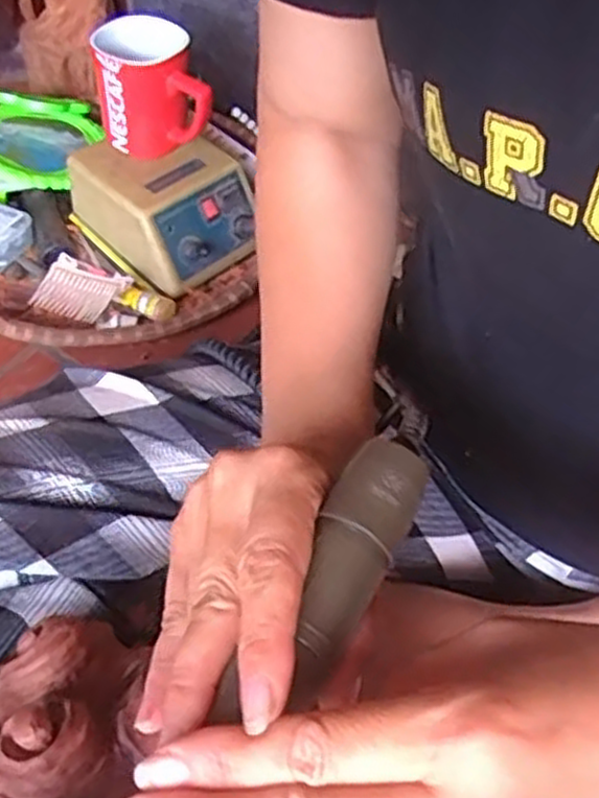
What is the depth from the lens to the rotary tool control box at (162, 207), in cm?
70.9
